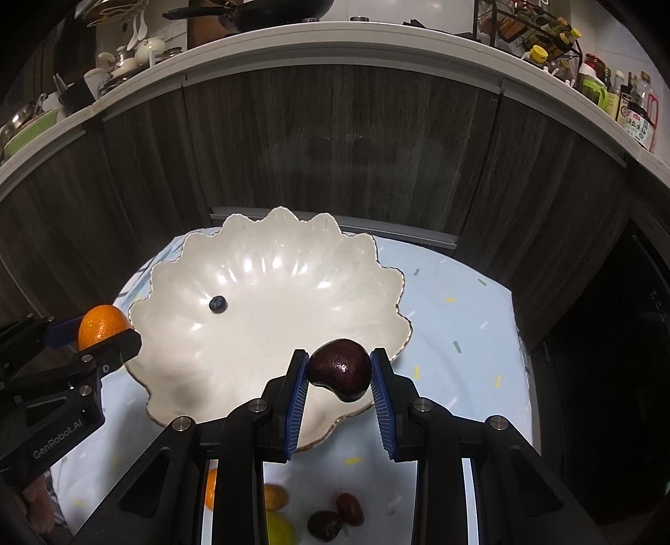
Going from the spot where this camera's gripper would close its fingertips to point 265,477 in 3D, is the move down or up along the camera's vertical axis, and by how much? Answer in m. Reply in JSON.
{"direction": "down", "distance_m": 0.129}

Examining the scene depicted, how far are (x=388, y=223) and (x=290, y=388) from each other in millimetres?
472

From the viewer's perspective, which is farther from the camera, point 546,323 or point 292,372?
point 546,323

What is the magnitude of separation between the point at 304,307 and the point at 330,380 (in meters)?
0.200

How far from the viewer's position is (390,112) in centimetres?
34.5

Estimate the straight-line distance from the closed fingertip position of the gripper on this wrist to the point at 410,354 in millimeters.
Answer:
159

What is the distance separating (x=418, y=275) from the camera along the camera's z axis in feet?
1.115

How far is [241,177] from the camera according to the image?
485 mm

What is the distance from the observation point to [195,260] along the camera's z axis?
287 millimetres

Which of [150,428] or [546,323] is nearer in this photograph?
[150,428]

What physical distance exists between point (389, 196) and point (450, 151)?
0.147 m

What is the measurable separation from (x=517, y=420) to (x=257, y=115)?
0.595 m

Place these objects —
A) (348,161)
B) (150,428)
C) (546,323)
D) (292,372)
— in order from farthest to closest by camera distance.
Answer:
(546,323)
(348,161)
(150,428)
(292,372)

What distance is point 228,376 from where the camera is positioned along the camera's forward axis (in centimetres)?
23.6

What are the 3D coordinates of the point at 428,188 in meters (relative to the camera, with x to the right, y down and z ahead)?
(0.166, -0.186, 0.433)

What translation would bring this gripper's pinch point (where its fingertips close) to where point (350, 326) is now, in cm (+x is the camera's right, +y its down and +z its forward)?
(1.1, 0.4, 14.8)

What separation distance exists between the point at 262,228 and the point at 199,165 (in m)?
0.329

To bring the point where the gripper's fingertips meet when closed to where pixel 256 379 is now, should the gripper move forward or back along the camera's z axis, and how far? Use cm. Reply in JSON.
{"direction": "forward", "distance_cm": 10.8}

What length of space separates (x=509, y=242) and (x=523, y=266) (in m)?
0.087

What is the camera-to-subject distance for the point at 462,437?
61 mm

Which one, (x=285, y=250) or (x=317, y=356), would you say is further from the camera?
(x=285, y=250)

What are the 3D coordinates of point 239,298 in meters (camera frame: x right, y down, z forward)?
(-0.123, 0.012, 0.303)

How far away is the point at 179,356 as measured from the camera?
0.234 m

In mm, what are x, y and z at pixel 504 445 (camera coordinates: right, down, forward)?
(45, 42, 50)

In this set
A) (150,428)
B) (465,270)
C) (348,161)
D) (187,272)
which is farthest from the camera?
(348,161)

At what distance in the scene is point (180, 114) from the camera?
37.6cm

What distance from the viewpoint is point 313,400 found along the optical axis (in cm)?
22.0
